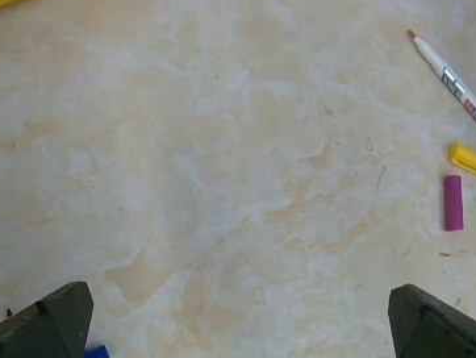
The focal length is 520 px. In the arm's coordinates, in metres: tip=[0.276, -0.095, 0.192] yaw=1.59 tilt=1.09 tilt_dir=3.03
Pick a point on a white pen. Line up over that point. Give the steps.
White pen: pixel (458, 87)
Spot straight below the gripper: (176, 319)
Error right in the picture ≈ 0.211 m
Error up in the picture ≈ 0.176 m
Picture right, in the arm's axes = (cos(yaw), sin(yaw)) = (cos(1.59), sin(1.59)) = (-0.019, 1.000)
Picture up, in the arm's axes = (-sin(yaw), cos(yaw)) = (-1.000, -0.019)
Move = error right * picture right + error up * picture up = 0.211 * (-0.019, 1.000) + 0.176 * (-1.000, -0.019) = (-0.180, 0.208) m
Target = tip + move = (0.276, -0.095) + (-0.180, 0.208) = (0.096, 0.113) m
Length of the move = sqrt((-0.180)^2 + 0.208^2) = 0.275 m
Lined up before the move (within 0.02 m)? 0.275 >= 0.02, so no
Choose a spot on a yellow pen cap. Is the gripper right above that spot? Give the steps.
Yellow pen cap: pixel (470, 159)
Spot straight below the gripper: (176, 319)
Error right in the picture ≈ 0.214 m
Error up in the picture ≈ 0.117 m
Picture right, in the arm's axes = (cos(yaw), sin(yaw)) = (cos(1.59), sin(1.59)) = (-0.019, 1.000)
Picture up, in the arm's axes = (-sin(yaw), cos(yaw)) = (-1.000, -0.019)
Move = error right * picture right + error up * picture up = 0.214 * (-0.019, 1.000) + 0.117 * (-1.000, -0.019) = (-0.121, 0.212) m
Target = tip + move = (0.276, -0.095) + (-0.121, 0.212) = (0.155, 0.117) m
Length of the move = sqrt((-0.121)^2 + 0.212^2) = 0.244 m
Lined up (within 0.02 m)? 0.244 >= 0.02, so no
